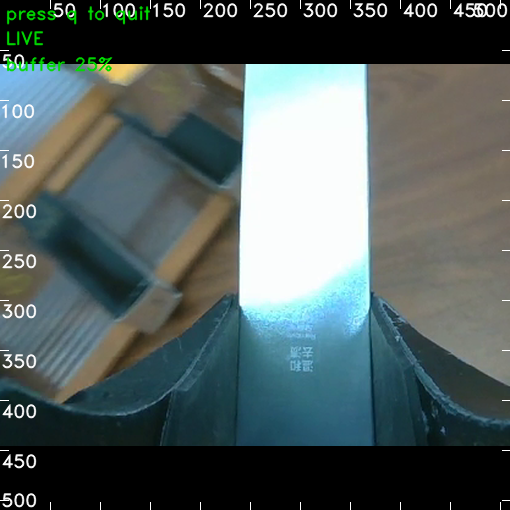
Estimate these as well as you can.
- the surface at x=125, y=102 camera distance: 29.0cm
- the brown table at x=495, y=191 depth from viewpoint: 38.3cm
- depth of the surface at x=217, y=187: 39.7cm
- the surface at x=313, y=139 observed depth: 14.6cm
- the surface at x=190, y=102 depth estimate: 29.7cm
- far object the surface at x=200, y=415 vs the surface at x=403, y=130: The surface at x=403, y=130
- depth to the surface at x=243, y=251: 14.1cm
